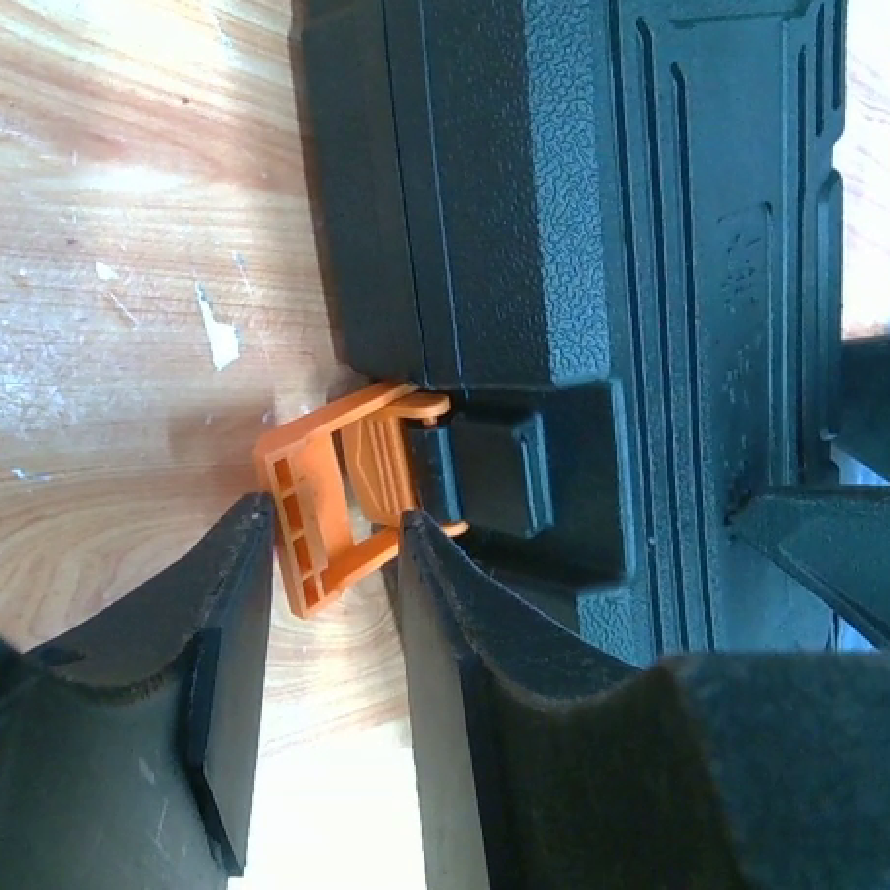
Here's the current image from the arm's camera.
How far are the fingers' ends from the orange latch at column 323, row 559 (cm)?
1.0 cm
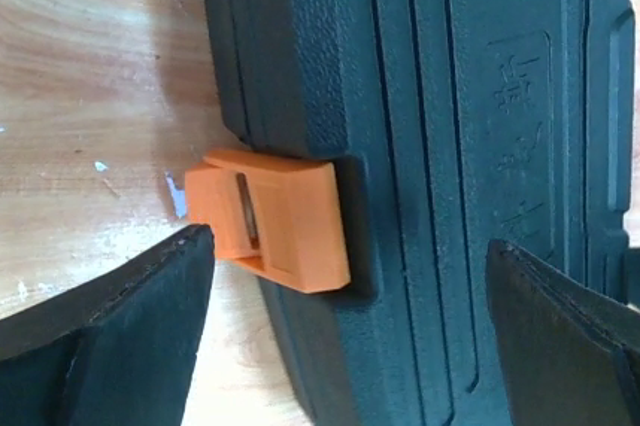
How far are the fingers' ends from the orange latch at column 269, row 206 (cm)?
2.2 cm
